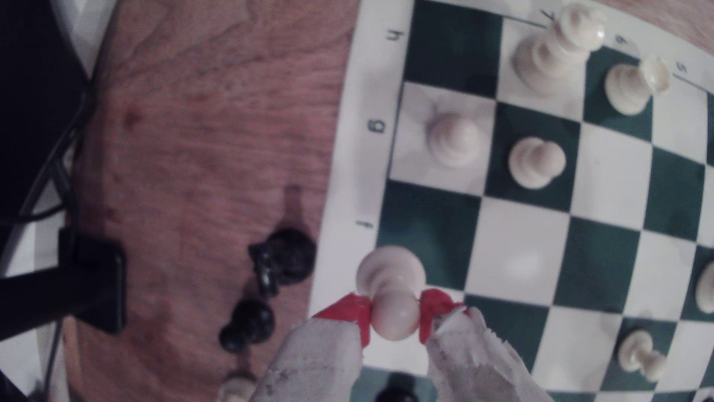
farther from lens, the spot at pixel (580, 54) or the spot at pixel (420, 204): the spot at pixel (420, 204)
farther from lens, the spot at pixel (405, 295) or the spot at pixel (39, 357): the spot at pixel (39, 357)
farther from lens, the spot at pixel (190, 185) or the spot at pixel (377, 276): the spot at pixel (190, 185)
sensor-to-spot at pixel (84, 117) distance: 180mm
the spot at pixel (84, 117) → the spot at pixel (420, 204) length: 168mm
measured distance the spot at pixel (405, 295) to the spot at pixel (39, 357): 281mm
